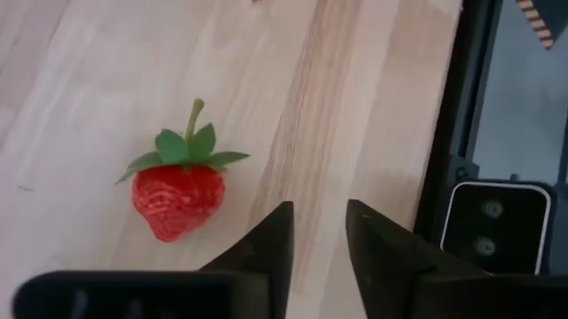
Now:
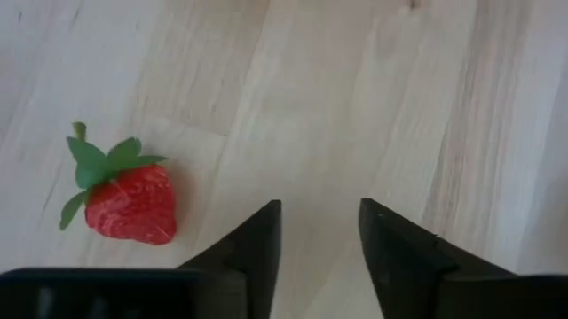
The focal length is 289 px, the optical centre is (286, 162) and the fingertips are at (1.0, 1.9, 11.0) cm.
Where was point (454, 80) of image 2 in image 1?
[290, 77]
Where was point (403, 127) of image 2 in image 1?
[237, 116]
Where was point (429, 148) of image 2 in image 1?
[263, 140]
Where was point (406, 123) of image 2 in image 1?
[240, 113]
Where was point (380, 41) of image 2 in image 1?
[218, 30]
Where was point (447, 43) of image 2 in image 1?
[285, 42]
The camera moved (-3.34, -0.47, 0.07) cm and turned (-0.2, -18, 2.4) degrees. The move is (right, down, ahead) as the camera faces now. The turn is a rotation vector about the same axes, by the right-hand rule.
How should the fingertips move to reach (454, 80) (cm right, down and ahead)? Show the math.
Match in image 1: (290, 77)
Lens distortion: small
With the camera's turn undone = (290, 77) rotated by (0.2, 18, -2.4) degrees = (380, 69)
Parallax in x = 380 - 454 = -74 px
Pixels from centre = 380 - 286 = 94 px
Depth = (focal length * move right - pixels from centre * move ahead) / parallax = (289 * (-3.34) - 94 * 0.07) / (-74) = (-965.26 - 6.58) / (-74) = -971.84 / (-74) = 13.1 cm
Right of the camera = (x - centre x) * depth / focal length = (454 - 286) * 13.1 / 289 = 7.6 cm
Down from the camera = (y - centre y) * depth / focal length = (80 - 162) * 13.1 / 289 = -3.7 cm
From the fingertips = (right, down, depth) - fingertips = (7.6, -3.7, 13.1) - (1.0, 1.9, 11.0) = (6.6, -5.6, 2.1) cm
Is that point where the fingertips would close? no
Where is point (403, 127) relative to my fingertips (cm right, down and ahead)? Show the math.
Match in image 1: (237, 116)
Lens distortion: small
With the camera's turn undone = (237, 116) rotated by (0.2, 18, -2.4) degrees = (327, 115)
Parallax in x = 327 - 403 = -76 px
Pixels from centre = 327 - 286 = 41 px
Depth = (focal length * move right - pixels from centre * move ahead) / parallax = (289 * (-3.34) - 41 * 0.07) / (-76) = (-965.26 - 2.87) / (-76) = -968.13 / (-76) = 12.7 cm
Right of the camera = (x - centre x) * depth / focal length = (403 - 286) * 12.7 / 289 = 5.1 cm
Down from the camera = (y - centre y) * depth / focal length = (127 - 162) * 12.7 / 289 = -1.5 cm
From the fingertips = (right, down, depth) - fingertips = (5.1, -1.5, 12.7) - (1.0, 1.9, 11.0) = (4.1, -3.4, 1.7) cm
Is that point where the fingertips would close? no
